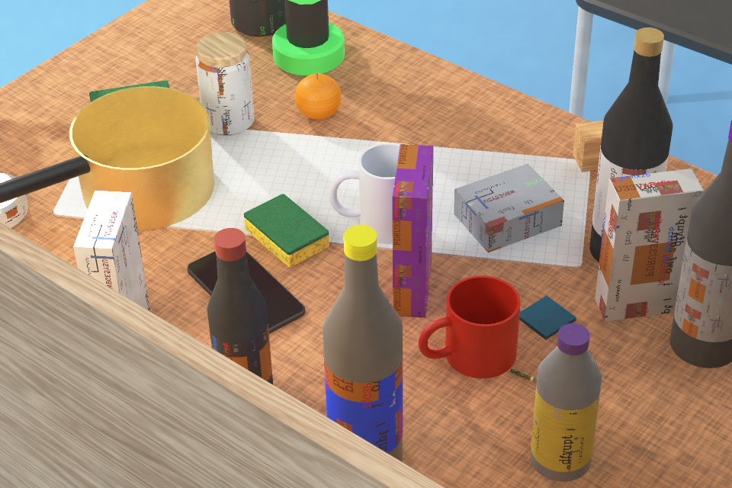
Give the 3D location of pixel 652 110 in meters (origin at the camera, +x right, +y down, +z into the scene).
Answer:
(0.310, -0.145, 1.581)

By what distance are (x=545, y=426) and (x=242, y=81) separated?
0.670m

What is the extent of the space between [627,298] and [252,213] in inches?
17.96

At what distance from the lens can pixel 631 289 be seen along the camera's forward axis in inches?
63.85

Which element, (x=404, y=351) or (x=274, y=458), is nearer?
(x=274, y=458)

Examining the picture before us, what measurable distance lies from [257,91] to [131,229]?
0.488m

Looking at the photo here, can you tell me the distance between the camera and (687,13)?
260.1 centimetres

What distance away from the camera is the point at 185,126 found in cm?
186.1

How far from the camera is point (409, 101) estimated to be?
6.478 feet

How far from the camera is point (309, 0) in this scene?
6.396 feet

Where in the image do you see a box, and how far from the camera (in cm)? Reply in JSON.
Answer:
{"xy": [412, 229], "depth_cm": 157.3}

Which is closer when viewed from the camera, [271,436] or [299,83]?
[271,436]

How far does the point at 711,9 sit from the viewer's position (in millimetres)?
2609

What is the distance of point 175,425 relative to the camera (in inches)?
39.75

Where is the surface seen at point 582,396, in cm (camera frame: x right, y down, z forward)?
(20.7, 14.5, 139.6)

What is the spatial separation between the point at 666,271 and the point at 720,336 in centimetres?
9.8

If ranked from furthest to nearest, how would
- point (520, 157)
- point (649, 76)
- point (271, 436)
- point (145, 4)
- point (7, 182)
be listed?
point (145, 4), point (520, 157), point (7, 182), point (649, 76), point (271, 436)

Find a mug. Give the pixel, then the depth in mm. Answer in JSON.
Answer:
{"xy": [475, 340], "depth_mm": 1550}

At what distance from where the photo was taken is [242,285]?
1440mm
